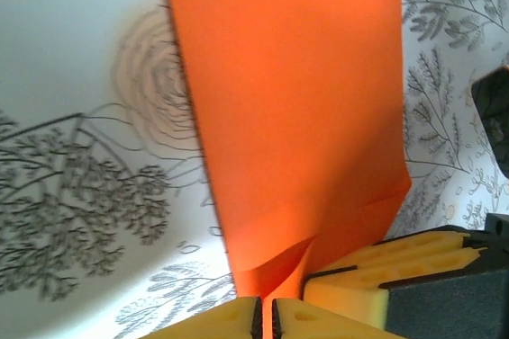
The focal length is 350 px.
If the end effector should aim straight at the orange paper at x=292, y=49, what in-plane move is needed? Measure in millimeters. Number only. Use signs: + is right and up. (8, 62)
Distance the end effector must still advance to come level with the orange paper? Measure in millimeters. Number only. 51
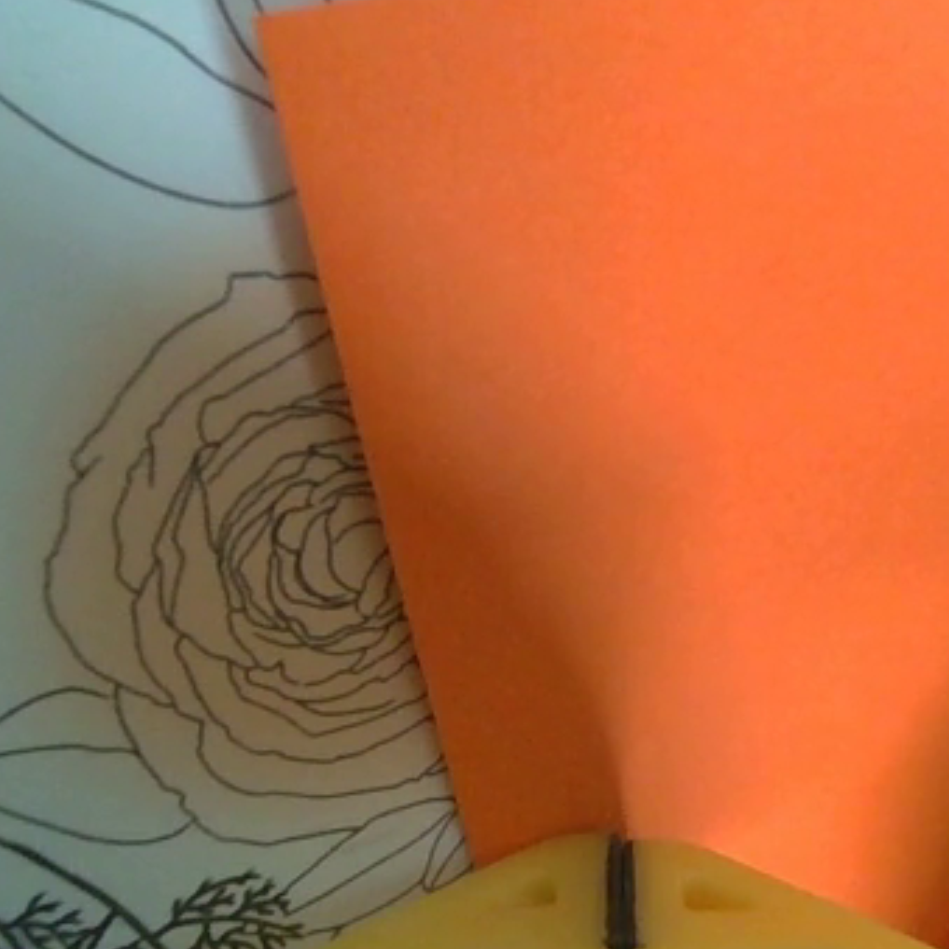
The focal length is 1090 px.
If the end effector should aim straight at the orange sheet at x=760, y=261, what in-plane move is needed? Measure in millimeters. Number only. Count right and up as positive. (10, 52)
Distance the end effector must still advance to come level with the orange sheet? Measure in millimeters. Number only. 13
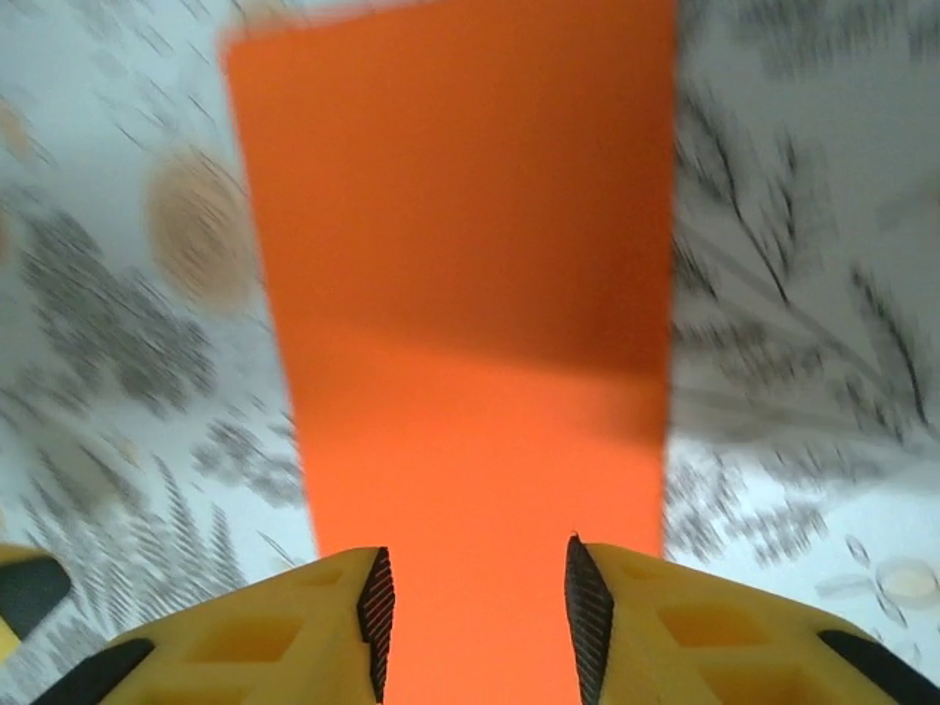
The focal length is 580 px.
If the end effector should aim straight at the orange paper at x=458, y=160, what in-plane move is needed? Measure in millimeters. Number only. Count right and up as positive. (-4, 58)
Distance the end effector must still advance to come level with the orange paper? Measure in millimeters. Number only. 49
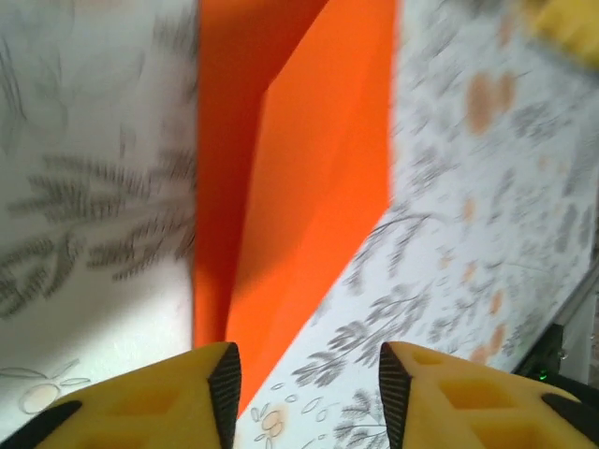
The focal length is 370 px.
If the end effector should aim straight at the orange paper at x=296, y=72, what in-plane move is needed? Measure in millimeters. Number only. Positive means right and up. (-4, 64)
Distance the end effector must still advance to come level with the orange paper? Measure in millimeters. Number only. 76
